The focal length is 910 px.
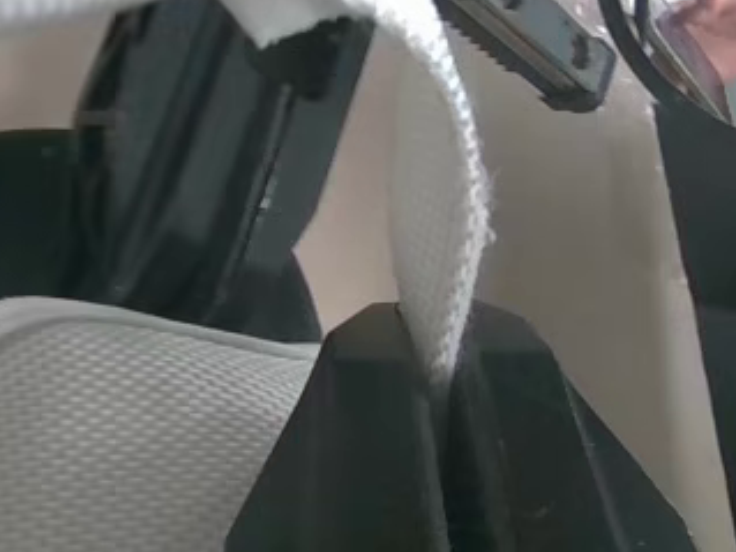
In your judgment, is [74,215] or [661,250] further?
[661,250]

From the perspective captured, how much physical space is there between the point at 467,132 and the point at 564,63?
3.74 inches

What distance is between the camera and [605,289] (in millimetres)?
253

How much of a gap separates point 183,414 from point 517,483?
0.044 meters

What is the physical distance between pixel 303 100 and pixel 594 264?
15.0cm

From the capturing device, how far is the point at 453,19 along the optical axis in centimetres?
15.0

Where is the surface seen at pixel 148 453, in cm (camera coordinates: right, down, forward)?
(-2.2, 1.8, 9.2)

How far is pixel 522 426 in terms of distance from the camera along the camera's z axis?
0.221ft

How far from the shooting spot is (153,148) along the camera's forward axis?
0.388 ft

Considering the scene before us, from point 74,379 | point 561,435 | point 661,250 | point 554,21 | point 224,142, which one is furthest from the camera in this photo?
point 661,250

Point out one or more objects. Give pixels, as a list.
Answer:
- white strap [439, 181]

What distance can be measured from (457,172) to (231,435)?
0.133 feet

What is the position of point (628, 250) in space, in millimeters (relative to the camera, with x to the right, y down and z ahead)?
(76, -8, 270)

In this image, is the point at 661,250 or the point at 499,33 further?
the point at 661,250

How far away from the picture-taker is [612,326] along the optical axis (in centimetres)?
24.5

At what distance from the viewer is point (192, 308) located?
123 mm

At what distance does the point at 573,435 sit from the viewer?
6.7 centimetres

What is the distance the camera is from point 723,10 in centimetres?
79.5
